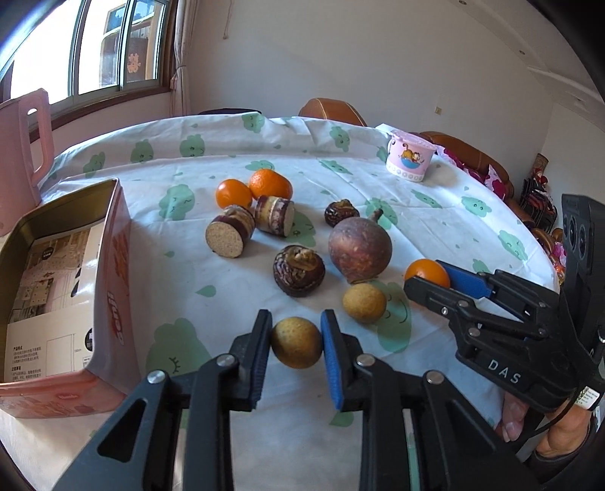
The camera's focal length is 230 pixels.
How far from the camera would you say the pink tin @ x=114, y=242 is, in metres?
Its depth is about 0.126 metres.
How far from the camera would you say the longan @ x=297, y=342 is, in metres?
Its depth is about 0.100 metres.
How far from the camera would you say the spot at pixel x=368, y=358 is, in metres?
Its depth is about 0.078 metres.
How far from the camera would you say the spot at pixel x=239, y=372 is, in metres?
Its depth is about 0.074 metres.
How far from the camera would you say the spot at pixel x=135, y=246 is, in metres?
Its depth is about 0.170 metres.
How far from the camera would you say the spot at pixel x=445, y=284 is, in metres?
Its depth is about 0.146 metres.
